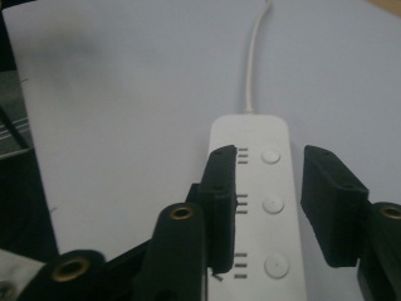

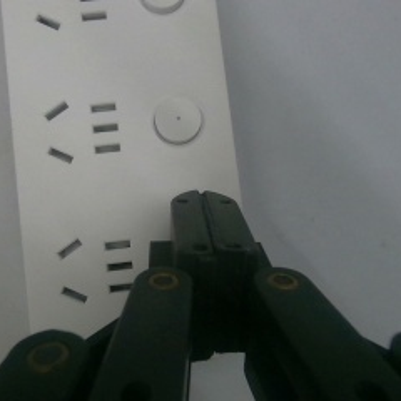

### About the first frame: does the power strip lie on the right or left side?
right

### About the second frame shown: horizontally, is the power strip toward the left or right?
left

